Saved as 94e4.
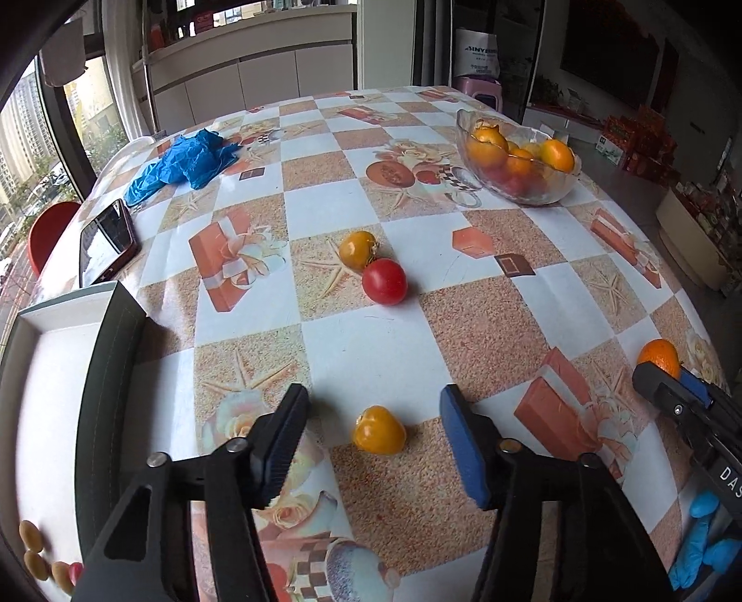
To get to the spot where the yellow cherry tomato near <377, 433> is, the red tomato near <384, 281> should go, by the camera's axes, 0.2 inches to the left, 2.4 inches down and 1.5 inches back.
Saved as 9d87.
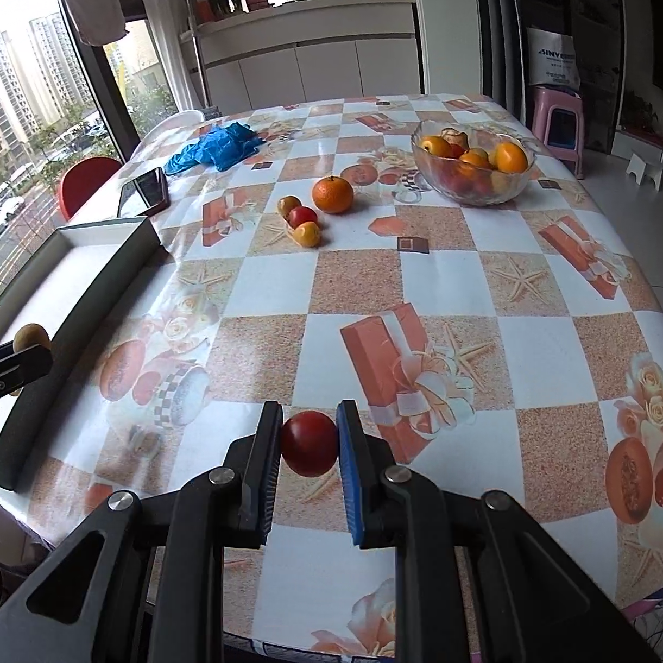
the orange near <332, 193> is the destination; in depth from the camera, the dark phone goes closer
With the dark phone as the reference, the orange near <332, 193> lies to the right in the picture.
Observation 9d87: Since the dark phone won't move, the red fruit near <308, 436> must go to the left in the image to meet it.
